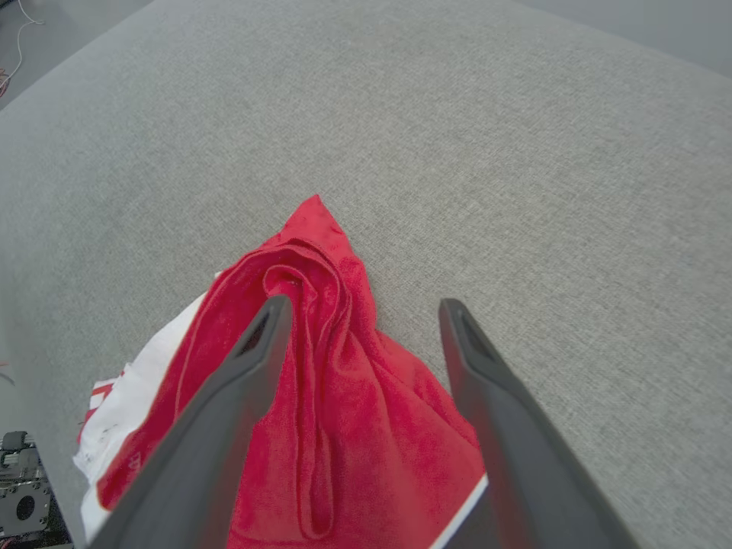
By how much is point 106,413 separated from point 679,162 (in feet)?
1.109

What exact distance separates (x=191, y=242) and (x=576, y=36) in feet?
1.035

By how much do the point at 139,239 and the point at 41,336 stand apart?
0.334 feet

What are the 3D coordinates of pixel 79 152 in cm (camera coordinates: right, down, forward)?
(-26.1, -11.2, 32.3)

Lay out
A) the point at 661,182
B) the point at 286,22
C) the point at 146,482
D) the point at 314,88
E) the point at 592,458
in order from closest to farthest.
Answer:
the point at 146,482
the point at 592,458
the point at 661,182
the point at 314,88
the point at 286,22

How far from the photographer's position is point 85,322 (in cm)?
24.6

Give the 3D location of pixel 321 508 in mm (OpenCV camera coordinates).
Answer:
(-16, 84, 132)

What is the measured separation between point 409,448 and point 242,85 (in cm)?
30.5

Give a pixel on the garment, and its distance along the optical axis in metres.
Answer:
[320,396], 0.144 metres

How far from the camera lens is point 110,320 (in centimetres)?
24.0

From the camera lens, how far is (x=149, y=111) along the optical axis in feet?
1.058

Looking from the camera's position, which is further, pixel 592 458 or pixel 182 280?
pixel 182 280

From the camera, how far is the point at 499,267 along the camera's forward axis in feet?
0.643

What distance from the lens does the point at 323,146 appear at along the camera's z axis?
25.8cm

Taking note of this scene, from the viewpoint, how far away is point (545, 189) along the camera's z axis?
0.699 ft

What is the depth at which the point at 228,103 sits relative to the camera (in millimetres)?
301

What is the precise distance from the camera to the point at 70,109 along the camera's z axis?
359 mm

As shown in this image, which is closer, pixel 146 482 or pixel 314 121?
pixel 146 482
